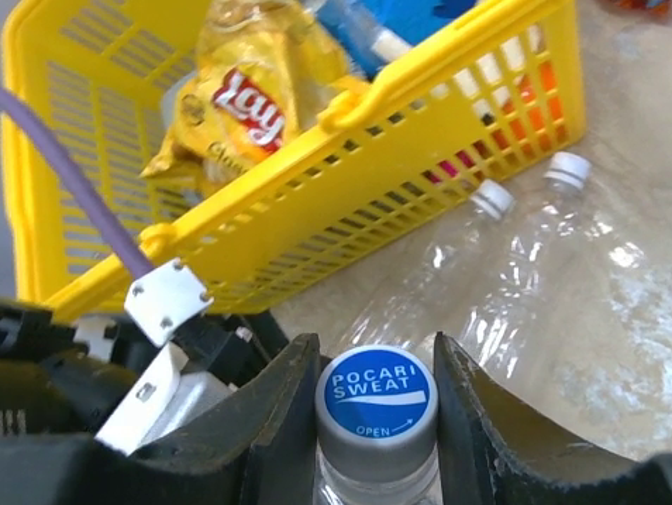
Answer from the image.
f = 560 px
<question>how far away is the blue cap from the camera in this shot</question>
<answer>About 124 mm.</answer>
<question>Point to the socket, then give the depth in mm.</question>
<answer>I don't see any socket in this image.</answer>
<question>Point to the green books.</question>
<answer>I can't see the green books here.</answer>
